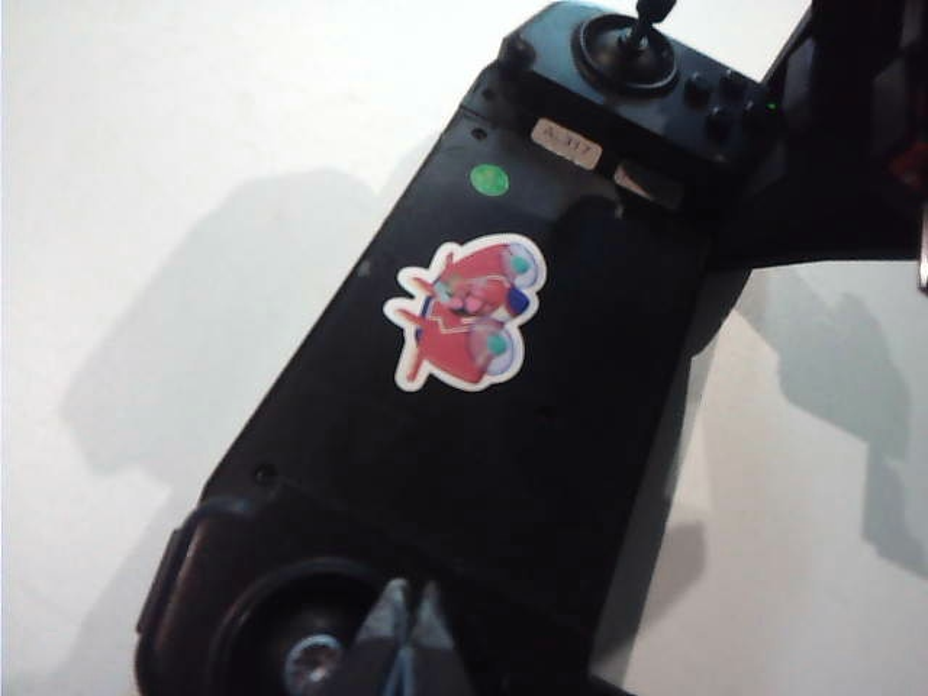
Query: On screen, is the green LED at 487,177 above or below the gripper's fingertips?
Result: Above
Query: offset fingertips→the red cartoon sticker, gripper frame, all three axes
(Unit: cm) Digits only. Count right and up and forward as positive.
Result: [0.8, 1.6, 7.2]
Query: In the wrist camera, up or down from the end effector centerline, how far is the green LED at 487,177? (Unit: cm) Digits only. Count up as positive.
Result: 3.6
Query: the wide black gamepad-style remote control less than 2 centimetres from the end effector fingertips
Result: No
